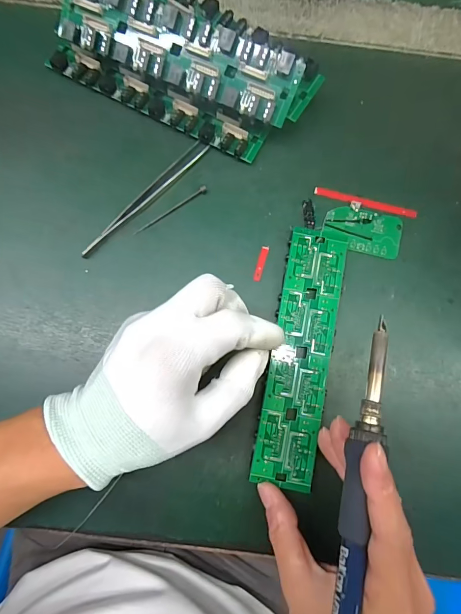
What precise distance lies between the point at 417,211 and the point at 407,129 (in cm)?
7.1

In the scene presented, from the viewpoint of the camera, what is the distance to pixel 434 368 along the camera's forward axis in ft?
0.885

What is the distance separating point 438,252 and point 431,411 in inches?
4.75

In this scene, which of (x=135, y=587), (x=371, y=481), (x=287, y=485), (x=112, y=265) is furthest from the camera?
(x=135, y=587)

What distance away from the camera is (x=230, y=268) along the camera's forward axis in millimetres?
274

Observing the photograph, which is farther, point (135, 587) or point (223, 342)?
point (135, 587)

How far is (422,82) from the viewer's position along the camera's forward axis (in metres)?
0.302

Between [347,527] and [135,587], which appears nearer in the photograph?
[347,527]

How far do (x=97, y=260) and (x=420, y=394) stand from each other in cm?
25.8

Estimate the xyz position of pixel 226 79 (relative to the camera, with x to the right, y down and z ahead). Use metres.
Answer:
(-0.003, -0.162, 0.260)

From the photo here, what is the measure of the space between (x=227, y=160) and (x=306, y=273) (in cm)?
10.9

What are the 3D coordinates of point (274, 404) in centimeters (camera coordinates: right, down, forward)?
(3.1, 6.8, 25.4)

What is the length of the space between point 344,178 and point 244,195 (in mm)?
81

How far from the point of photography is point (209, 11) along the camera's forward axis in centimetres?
26.8

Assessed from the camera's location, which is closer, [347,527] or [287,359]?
[347,527]

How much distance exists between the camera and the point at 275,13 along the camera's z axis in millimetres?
307

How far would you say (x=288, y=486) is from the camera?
0.248m

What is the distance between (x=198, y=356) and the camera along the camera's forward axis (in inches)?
7.35

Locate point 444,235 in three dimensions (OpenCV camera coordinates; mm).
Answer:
(166, -55, 284)

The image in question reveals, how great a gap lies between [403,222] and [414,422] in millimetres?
151

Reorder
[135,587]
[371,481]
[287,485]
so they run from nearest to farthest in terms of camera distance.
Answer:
[371,481] → [287,485] → [135,587]

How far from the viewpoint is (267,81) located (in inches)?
10.05

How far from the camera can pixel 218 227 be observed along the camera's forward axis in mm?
281
